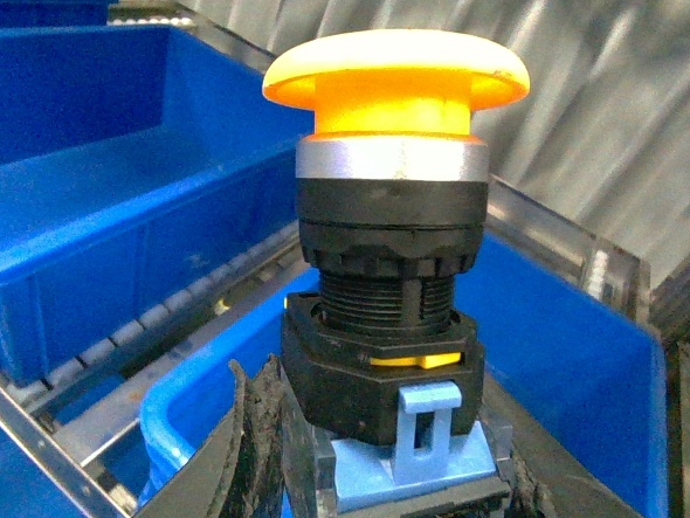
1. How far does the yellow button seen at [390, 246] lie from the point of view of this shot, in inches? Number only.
2.7
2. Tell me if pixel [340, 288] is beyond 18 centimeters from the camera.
No
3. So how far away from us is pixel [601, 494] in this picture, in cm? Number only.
6.5
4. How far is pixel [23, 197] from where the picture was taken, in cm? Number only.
60.0
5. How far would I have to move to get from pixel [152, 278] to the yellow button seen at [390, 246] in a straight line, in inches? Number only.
18.5
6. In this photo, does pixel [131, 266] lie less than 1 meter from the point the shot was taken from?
Yes
